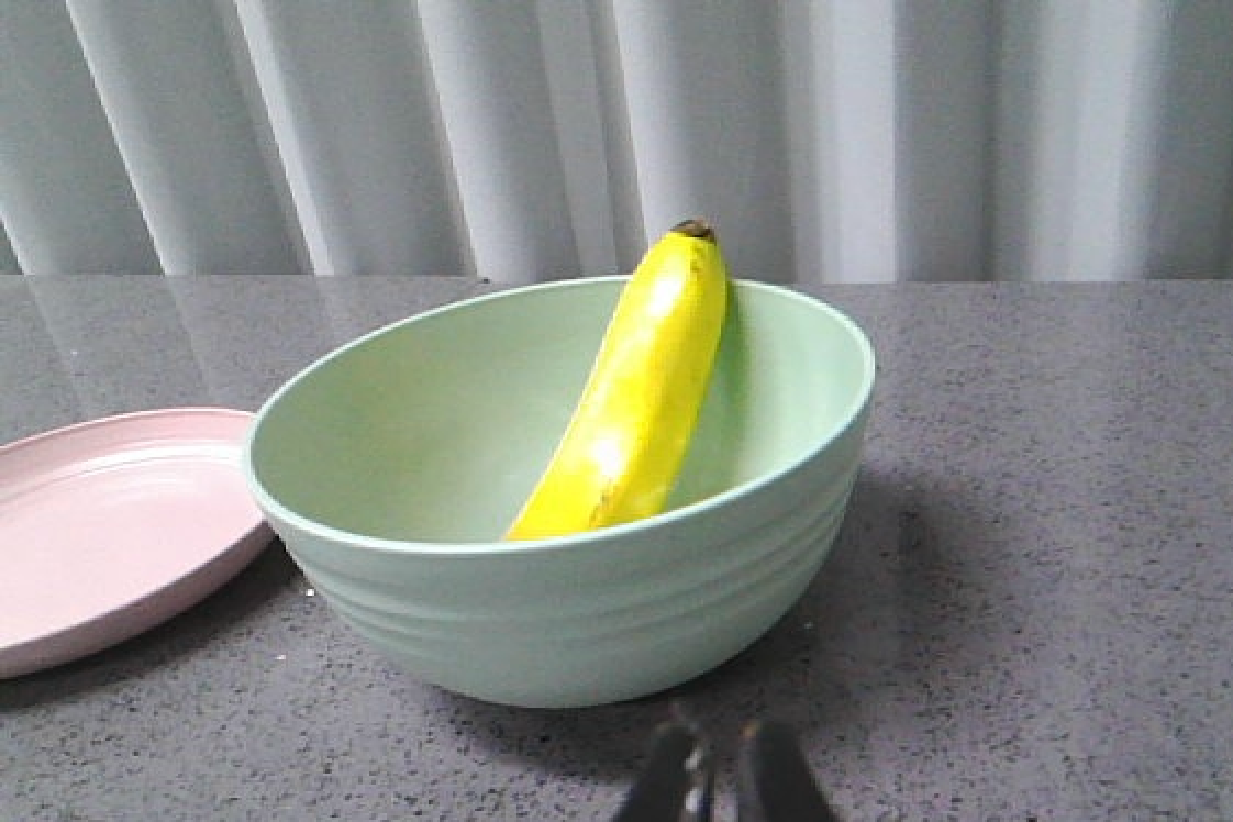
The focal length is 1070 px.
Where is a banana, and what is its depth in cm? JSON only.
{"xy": [618, 460], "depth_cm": 37.5}
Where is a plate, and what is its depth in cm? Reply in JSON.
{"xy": [128, 515], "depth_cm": 49.4}
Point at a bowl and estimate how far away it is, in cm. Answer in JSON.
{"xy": [392, 460], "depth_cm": 40.2}
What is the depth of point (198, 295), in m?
0.798
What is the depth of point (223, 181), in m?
0.826
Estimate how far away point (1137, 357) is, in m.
0.538
